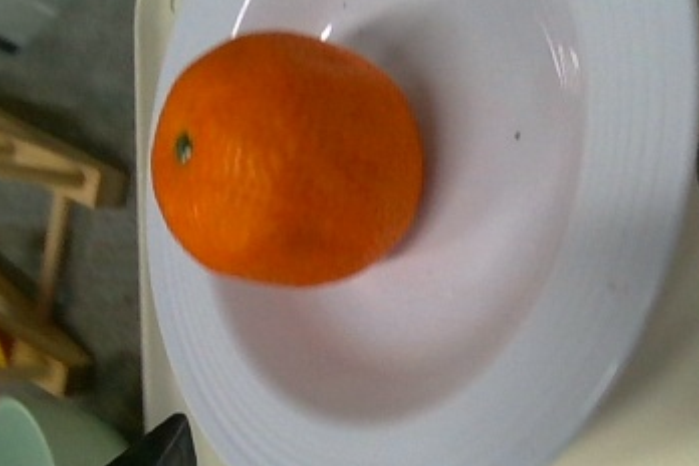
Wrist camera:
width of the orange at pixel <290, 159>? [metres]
About 0.07 m, judging by the image.
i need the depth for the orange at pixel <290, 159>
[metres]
Its depth is about 0.19 m.
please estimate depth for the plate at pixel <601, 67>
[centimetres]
Somewhere near 18 cm.
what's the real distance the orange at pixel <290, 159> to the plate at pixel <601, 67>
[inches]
Around 3 in, point to point.
